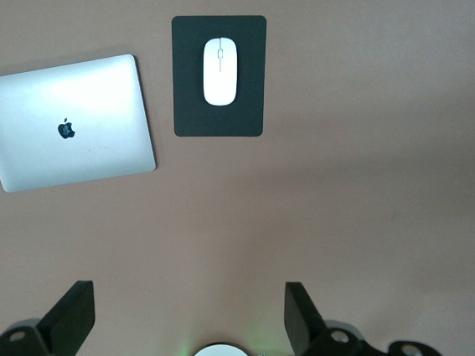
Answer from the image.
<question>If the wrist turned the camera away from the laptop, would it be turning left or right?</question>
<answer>right</answer>
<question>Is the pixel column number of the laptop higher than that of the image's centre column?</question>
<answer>no</answer>
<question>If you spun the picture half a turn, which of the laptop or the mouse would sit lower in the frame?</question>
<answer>the mouse</answer>
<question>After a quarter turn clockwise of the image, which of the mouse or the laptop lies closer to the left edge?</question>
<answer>the laptop</answer>
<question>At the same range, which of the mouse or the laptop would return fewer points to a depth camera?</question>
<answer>the mouse</answer>
